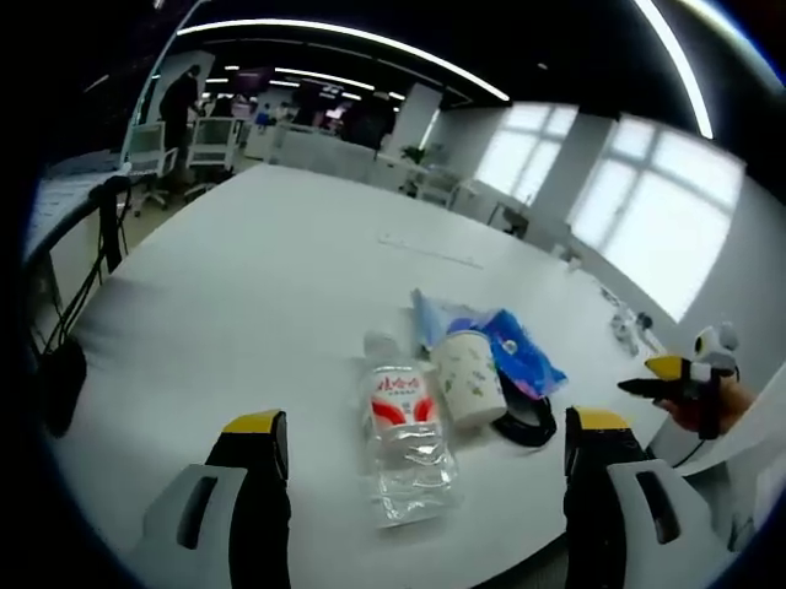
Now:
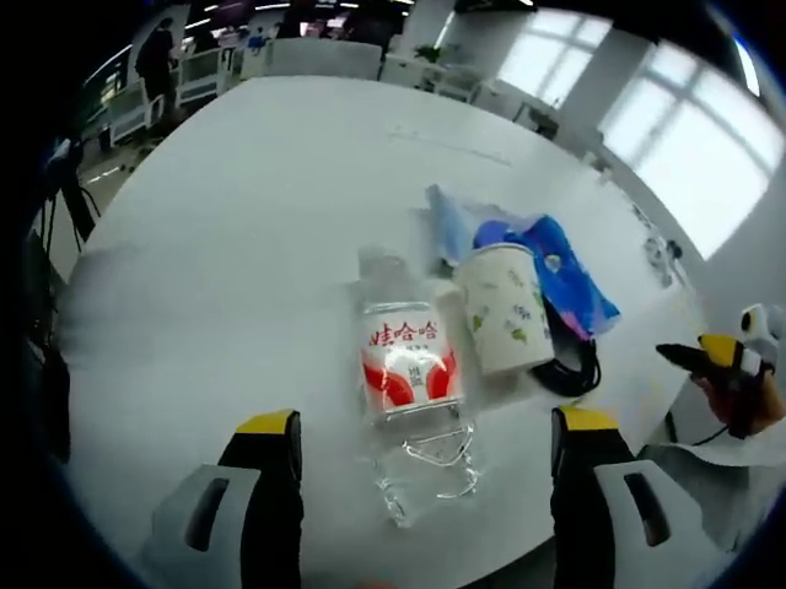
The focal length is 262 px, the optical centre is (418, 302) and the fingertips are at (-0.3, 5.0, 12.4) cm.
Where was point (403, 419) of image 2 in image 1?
[398, 444]
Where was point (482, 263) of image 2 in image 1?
[450, 344]
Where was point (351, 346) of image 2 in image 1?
[356, 397]
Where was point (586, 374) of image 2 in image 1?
[542, 428]
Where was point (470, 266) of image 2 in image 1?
[442, 347]
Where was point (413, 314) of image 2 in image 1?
[404, 373]
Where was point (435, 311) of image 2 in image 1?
[418, 373]
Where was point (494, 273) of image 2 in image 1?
[458, 350]
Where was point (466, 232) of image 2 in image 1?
[441, 326]
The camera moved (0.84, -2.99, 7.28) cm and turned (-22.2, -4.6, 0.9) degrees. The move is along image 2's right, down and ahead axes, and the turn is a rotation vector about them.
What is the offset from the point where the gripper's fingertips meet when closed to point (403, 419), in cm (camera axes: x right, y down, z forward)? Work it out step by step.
In image 1: (398, 444)
Lens distortion: too large to triangulate
Estimated depth ≈ 15.3 cm
Right of the camera ≈ -1.0 cm
Down from the camera ≈ 7.4 cm
Offset = (right, down, depth) - fingertips = (-1.0, 7.4, 15.3) - (-0.3, 5.0, 12.4) = (-0.7, 2.4, 2.9) cm
Between the fingers? no
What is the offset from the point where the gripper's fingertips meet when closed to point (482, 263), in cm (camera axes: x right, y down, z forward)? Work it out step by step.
In image 1: (450, 344)
Lens distortion: too large to triangulate
Estimated depth ≈ 17.3 cm
Right of the camera = (x - centre x) * depth / focal length = (482 - 418) * 17.3 / 262 = 4.2 cm
Down from the camera = (y - centre y) * depth / focal length = (263 - 302) * 17.3 / 262 = -2.6 cm
Offset = (right, down, depth) - fingertips = (4.2, -2.6, 17.3) - (-0.3, 5.0, 12.4) = (4.5, -7.6, 4.9) cm
Between the fingers? no
